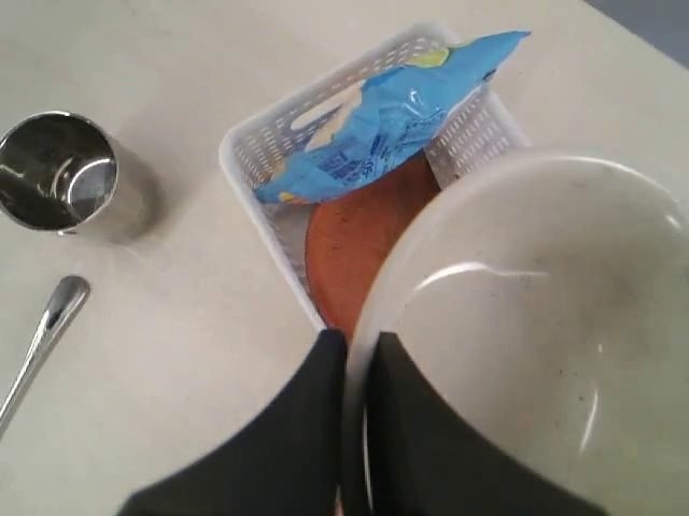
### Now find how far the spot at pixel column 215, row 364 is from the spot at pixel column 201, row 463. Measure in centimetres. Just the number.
30.2

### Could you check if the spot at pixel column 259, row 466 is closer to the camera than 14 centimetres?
yes

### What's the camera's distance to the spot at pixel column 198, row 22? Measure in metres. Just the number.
0.384

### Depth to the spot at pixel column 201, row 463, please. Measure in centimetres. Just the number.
6.5

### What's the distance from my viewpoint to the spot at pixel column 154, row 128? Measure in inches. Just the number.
14.6

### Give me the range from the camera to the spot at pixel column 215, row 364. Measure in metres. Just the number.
0.354

